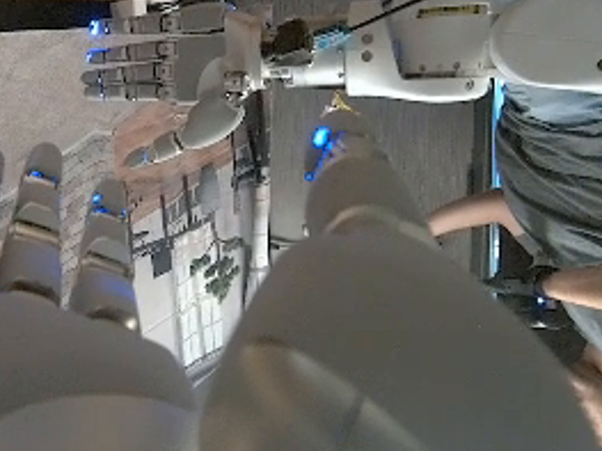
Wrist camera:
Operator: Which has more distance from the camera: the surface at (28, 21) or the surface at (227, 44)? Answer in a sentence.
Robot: The surface at (28, 21) is the more distant one.
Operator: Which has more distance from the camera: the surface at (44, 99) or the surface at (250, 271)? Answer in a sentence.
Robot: The surface at (250, 271) is the more distant one.
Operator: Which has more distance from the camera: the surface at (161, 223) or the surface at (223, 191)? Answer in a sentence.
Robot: The surface at (223, 191) is the more distant one.
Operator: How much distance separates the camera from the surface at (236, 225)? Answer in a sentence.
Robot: I'd estimate 130.3 centimetres.
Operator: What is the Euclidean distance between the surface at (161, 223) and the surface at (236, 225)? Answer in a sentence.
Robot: It's about 27.6 centimetres.
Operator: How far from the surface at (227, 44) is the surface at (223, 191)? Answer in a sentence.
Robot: It comes to 75.2 centimetres.
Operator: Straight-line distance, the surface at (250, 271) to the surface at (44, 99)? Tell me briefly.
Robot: Just about 73.0 centimetres.
